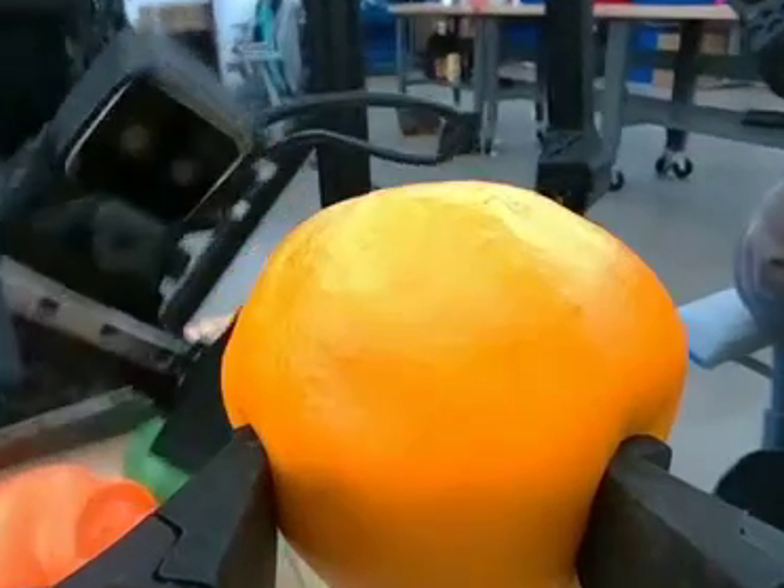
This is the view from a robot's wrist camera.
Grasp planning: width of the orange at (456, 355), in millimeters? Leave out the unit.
56
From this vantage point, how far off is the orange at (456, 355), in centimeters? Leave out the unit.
8.6
